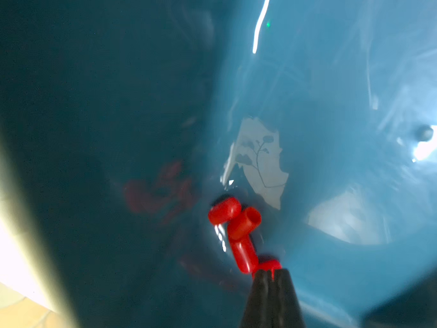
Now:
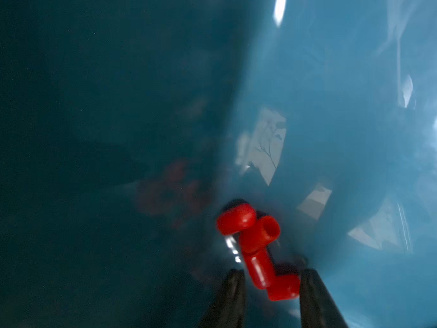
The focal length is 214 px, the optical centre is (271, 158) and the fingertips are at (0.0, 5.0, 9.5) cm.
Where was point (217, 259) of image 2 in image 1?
[207, 247]
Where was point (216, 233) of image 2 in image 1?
[207, 223]
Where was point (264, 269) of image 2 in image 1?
[248, 254]
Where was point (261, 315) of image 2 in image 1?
[239, 294]
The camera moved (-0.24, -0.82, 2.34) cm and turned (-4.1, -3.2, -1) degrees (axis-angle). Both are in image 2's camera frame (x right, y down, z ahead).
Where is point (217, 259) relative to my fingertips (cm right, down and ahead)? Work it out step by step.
Match in image 1: (207, 247)
Lens distortion: small
With the camera's turn undone = (207, 247) rotated by (4.1, 3.2, 1) degrees = (220, 227)
Shift in y = 227 - 259 = -32 px
Pixels from centre = 227 - 158 = 69 px
Depth = (focal length * move down - pixels from centre * move ahead) / shift = (214 * (-0.82) - 69 * 2.34) / (-32) = (-175.48 - 161.46) / (-32) = -336.94 / (-32) = 10.5 cm
Right of the camera: about -2.7 cm
Down from the camera: about 4.6 cm
Offset = (right, down, depth) - fingertips = (-2.7, 4.6, 10.5) - (0.0, 5.0, 9.5) = (-2.7, -0.4, 1.0) cm
Would closing now pinch that exact spot? maybe
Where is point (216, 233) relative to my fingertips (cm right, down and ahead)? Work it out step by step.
Match in image 1: (207, 223)
Lens distortion: small
With the camera's turn undone = (207, 223) rotated by (4.1, 3.2, 1) degrees = (220, 205)
Shift in y = 205 - 233 = -28 px
Pixels from centre = 205 - 158 = 47 px
Depth = (focal length * move down - pixels from centre * move ahead) / shift = (214 * (-0.82) - 47 * 2.34) / (-28) = (-175.48 - 109.98) / (-28) = -285.46 / (-28) = 10.2 cm
Right of the camera: about -2.6 cm
Down from the camera: about 3.3 cm
Offset = (right, down, depth) - fingertips = (-2.6, 3.3, 10.2) - (0.0, 5.0, 9.5) = (-2.6, -1.7, 0.7) cm
Would closing now pinch that exact spot? maybe
